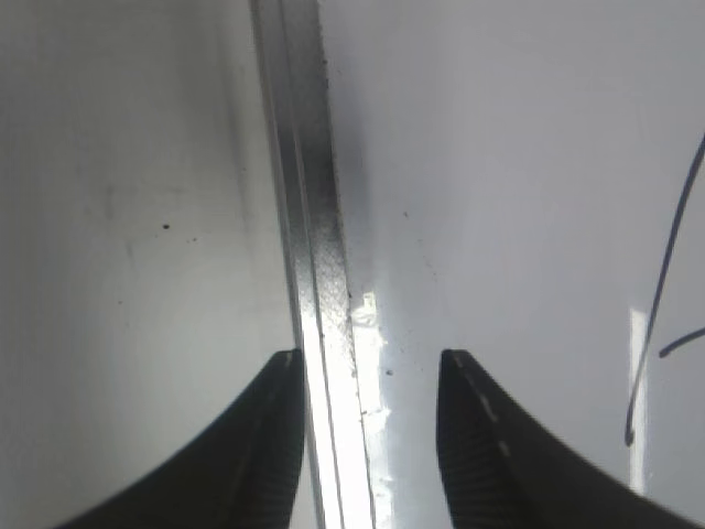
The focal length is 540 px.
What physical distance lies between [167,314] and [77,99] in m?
0.072

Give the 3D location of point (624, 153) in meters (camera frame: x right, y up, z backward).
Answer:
(0.094, 0.032, -0.189)

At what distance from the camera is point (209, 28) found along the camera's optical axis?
0.165 metres

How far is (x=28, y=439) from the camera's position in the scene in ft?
0.592

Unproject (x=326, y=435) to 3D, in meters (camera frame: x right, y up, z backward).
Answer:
(-0.009, -0.067, -0.192)

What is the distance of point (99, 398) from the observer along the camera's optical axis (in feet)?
0.595

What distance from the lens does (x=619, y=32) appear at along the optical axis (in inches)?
7.12

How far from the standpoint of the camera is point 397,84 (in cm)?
17.3

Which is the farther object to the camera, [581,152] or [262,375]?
[581,152]

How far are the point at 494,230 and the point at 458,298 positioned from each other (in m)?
0.026

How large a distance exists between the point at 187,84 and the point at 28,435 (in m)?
0.126

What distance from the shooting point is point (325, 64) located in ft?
0.553

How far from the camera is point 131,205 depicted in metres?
0.172

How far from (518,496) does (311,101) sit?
132 mm

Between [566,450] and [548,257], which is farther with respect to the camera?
[548,257]

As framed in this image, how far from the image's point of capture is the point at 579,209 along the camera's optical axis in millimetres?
191

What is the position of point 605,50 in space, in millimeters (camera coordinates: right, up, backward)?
(84, 65, -181)

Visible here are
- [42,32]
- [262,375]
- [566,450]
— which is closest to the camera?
[566,450]

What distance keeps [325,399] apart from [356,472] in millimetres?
31

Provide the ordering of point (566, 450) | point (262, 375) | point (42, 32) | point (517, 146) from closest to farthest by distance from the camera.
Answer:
point (566, 450) < point (262, 375) < point (42, 32) < point (517, 146)

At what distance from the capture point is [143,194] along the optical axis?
0.171 meters

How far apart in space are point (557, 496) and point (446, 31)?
0.473 feet
